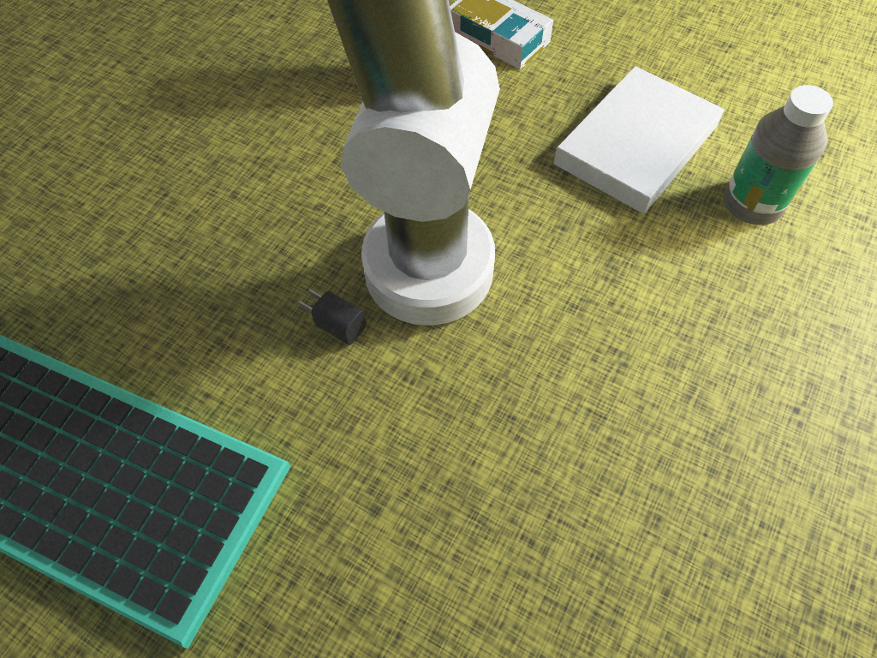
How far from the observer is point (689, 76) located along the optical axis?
2.316 ft

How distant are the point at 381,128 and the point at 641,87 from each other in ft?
1.194

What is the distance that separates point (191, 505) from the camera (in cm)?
48.2

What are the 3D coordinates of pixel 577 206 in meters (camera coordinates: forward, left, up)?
(0.626, -0.121, 0.107)

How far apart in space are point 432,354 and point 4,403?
0.315 m

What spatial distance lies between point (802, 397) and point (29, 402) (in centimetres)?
56.8

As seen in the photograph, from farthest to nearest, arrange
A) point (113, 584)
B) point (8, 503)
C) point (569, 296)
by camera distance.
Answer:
point (569, 296), point (8, 503), point (113, 584)

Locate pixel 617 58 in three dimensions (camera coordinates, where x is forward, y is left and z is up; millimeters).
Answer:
(720, -179, 271)

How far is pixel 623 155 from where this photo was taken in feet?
2.054

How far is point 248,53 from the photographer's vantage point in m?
0.730

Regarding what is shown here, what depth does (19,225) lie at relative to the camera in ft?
2.046

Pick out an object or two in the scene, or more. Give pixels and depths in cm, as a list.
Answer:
- box [638, 138]: 63.6 cm
- charger [337, 316]: 54.1 cm

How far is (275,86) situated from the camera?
27.78 inches

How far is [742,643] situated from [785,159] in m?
0.348

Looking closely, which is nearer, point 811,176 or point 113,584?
point 113,584

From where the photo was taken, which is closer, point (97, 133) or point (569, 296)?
point (569, 296)

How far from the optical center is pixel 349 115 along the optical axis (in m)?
0.685

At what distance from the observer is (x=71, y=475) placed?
0.493 m
